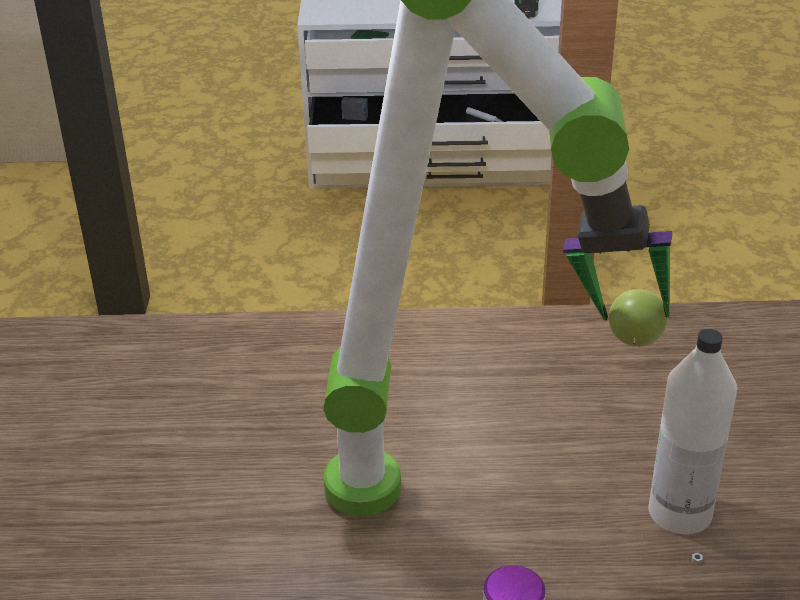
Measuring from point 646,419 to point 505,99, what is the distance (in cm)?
183.8

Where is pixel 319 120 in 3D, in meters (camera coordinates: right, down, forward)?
(-0.231, -0.516, 3.515)

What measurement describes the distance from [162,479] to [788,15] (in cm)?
357.9

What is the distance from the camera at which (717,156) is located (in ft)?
12.292

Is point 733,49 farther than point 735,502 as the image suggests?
Yes

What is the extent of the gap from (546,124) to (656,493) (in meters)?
0.596

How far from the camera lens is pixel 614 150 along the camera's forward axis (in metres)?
1.313

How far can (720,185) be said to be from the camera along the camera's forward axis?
3.611m

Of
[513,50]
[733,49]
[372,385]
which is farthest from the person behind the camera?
[733,49]

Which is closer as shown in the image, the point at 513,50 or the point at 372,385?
the point at 513,50

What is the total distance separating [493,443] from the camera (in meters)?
1.824

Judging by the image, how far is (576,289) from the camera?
3086mm

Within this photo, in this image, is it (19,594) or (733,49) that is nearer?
(19,594)

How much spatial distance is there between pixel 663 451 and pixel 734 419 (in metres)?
0.288

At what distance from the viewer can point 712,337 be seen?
1.521 metres

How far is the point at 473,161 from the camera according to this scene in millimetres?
3451

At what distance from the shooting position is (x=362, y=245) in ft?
4.848

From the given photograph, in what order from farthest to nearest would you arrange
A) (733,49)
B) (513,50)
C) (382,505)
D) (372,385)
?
(733,49), (382,505), (372,385), (513,50)

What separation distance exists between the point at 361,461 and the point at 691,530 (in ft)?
1.510

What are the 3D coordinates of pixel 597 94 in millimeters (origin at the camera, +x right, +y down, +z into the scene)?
(214, -223, 1328)

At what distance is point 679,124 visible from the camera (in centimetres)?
391.3

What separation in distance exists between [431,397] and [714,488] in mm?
471

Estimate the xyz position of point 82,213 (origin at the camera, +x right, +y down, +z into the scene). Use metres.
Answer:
(-0.768, -0.209, 2.958)
